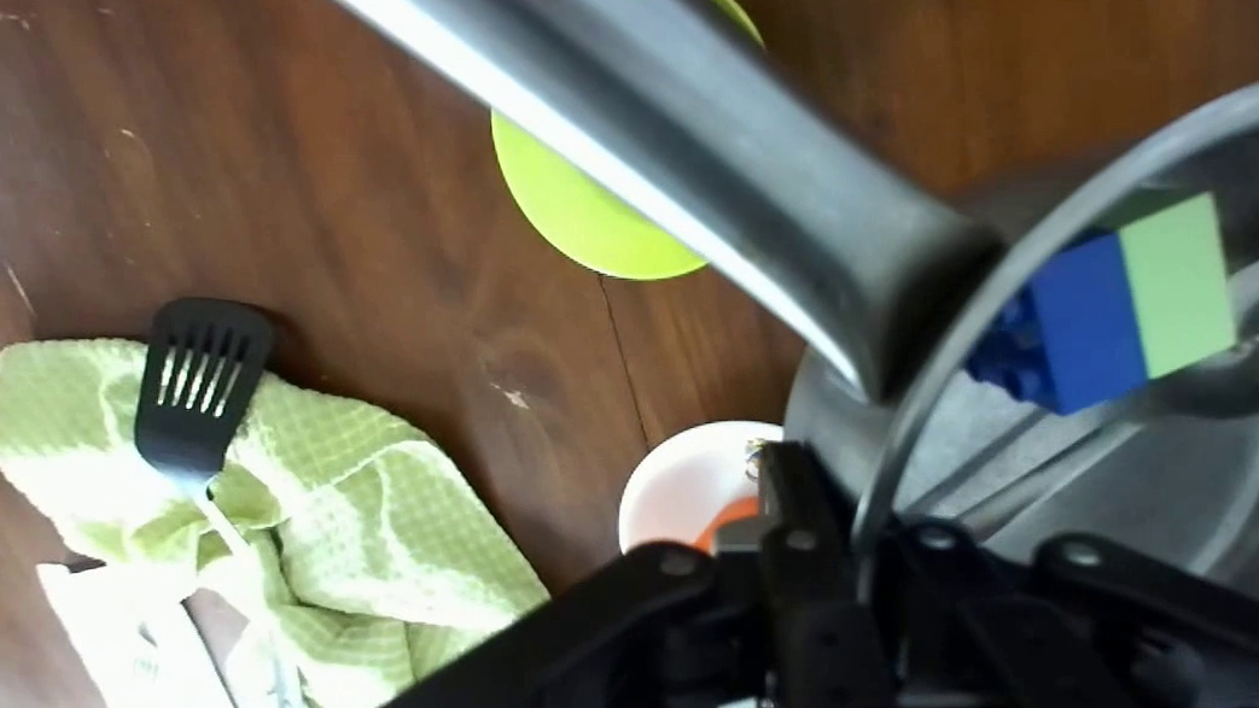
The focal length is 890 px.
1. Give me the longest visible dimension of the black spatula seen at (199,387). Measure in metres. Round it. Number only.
0.11
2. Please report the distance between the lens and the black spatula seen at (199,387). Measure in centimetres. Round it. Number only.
50
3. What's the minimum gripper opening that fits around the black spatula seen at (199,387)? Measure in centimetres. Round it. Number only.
7
